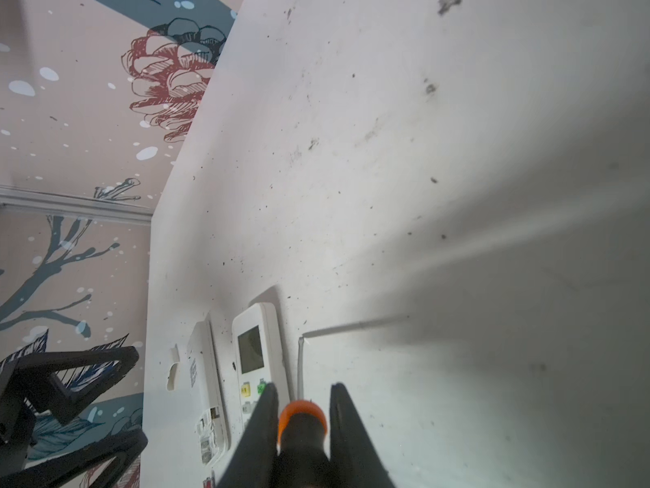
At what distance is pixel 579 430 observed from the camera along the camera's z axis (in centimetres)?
8.3

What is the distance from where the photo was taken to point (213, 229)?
332 millimetres

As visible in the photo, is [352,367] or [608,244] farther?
[352,367]

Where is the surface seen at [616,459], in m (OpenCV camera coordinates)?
(0.075, 0.053, 0.078)

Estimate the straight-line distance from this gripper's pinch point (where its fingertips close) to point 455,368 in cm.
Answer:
5.9

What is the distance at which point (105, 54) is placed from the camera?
38.2 centimetres

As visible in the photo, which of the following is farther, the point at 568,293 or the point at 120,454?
the point at 120,454

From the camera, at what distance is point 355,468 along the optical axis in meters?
0.062

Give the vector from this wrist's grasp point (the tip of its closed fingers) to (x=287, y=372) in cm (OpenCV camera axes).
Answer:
(-1.9, 3.5, 9.7)

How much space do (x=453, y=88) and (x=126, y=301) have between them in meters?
0.873

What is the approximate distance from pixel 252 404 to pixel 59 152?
67.7cm

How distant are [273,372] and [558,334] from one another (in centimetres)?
15.0

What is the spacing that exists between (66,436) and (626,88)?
94.0cm

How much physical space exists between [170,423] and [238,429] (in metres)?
0.275

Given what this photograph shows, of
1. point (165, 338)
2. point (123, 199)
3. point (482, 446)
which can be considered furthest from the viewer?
point (123, 199)

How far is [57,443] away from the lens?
1.850ft

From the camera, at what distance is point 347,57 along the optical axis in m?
0.168

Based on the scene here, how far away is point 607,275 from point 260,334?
0.174 metres

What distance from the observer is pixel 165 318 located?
19.80 inches

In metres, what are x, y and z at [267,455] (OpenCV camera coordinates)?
(-0.014, 0.047, 0.065)

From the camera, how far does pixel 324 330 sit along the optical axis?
6.53 inches

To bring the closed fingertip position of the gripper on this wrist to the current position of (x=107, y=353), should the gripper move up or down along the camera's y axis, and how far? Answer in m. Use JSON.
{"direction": "down", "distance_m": 0.042}

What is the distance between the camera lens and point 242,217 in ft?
0.879

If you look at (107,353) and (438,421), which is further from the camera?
(107,353)

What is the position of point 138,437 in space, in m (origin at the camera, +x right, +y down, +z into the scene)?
(-0.122, 0.118, 0.171)

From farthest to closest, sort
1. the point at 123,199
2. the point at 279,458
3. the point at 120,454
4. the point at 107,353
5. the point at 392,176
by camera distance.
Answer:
1. the point at 123,199
2. the point at 107,353
3. the point at 120,454
4. the point at 392,176
5. the point at 279,458

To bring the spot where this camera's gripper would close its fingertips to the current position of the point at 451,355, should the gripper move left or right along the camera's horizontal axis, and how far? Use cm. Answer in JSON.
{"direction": "right", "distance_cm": 5.6}
